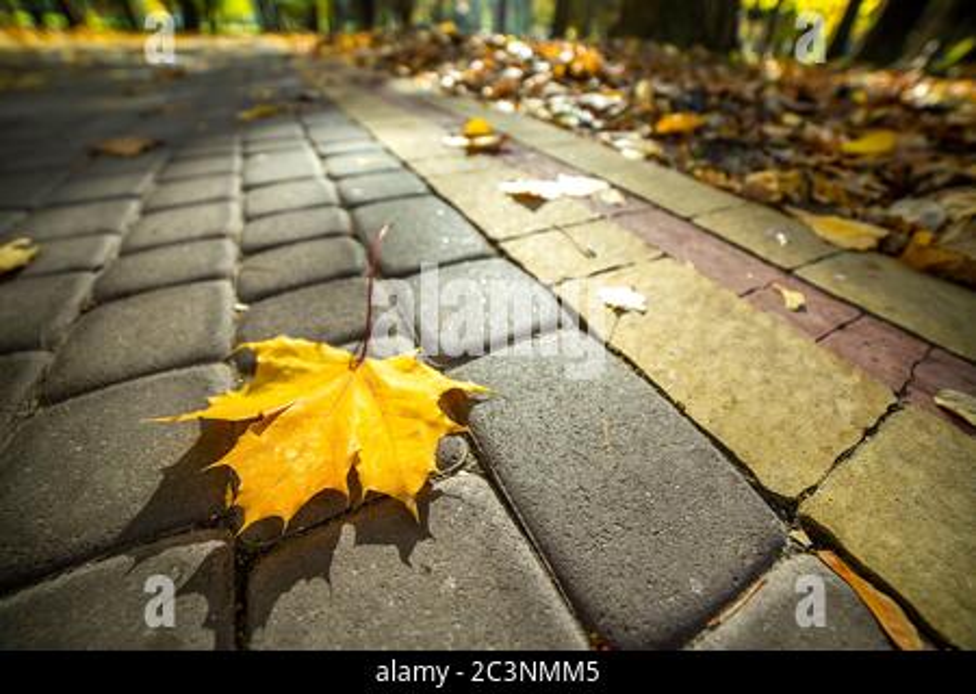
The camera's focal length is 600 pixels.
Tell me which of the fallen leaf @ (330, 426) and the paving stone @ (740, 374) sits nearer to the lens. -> the fallen leaf
